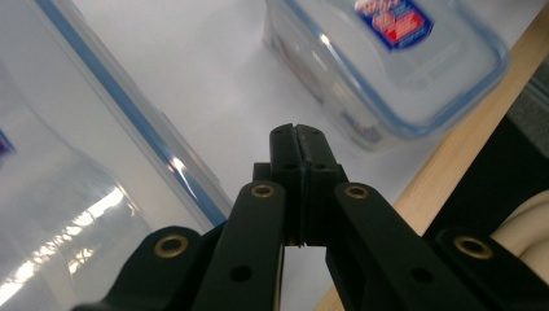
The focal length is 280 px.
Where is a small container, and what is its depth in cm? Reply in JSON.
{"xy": [389, 58], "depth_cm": 13.8}
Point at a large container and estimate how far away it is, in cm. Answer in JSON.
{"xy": [78, 149], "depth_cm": 15.4}
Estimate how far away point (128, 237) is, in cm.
14.4
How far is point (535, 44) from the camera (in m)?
0.234
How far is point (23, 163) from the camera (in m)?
0.147
